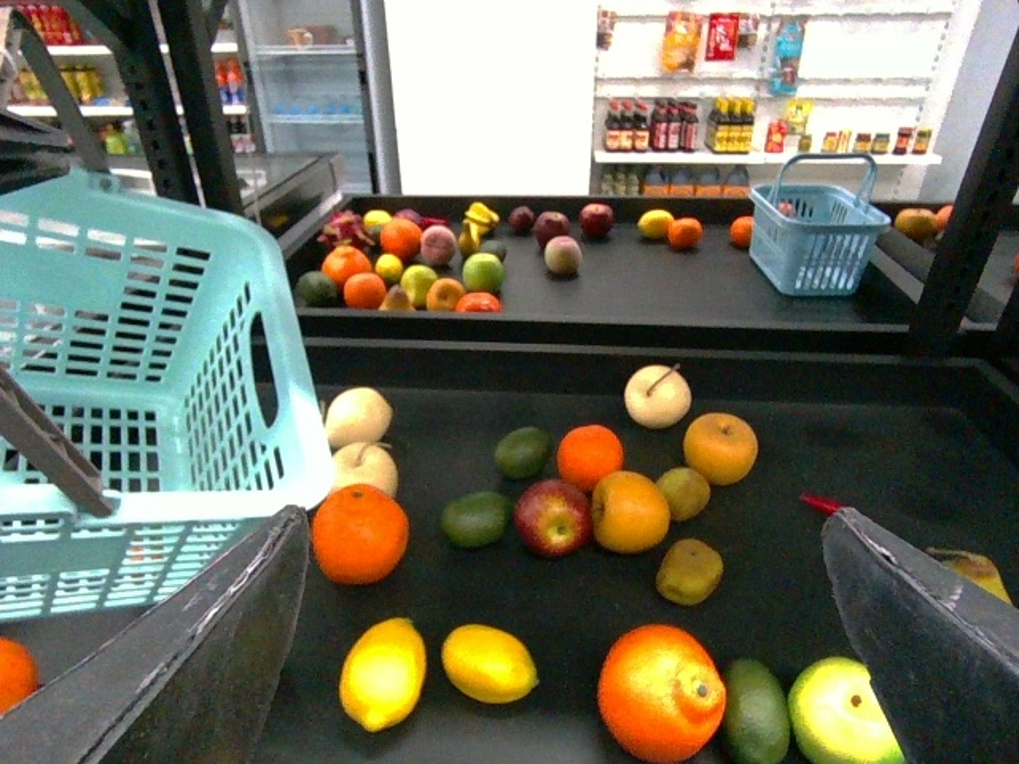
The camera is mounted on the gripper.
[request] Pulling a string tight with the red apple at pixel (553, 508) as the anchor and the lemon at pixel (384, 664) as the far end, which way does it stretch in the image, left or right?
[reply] Left.
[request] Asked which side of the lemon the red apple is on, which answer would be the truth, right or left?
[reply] Right.
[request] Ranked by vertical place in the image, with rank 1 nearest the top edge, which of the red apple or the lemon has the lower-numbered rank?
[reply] The red apple.
